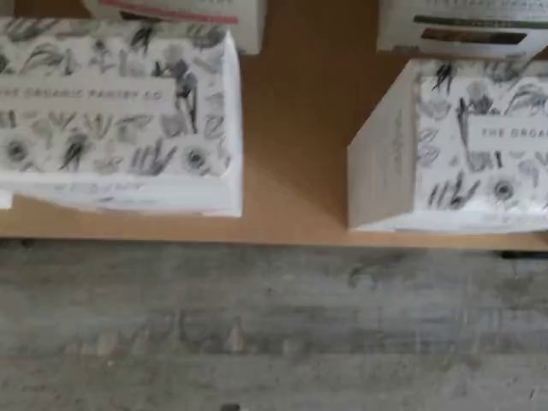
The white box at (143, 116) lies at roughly 8 in from the camera.
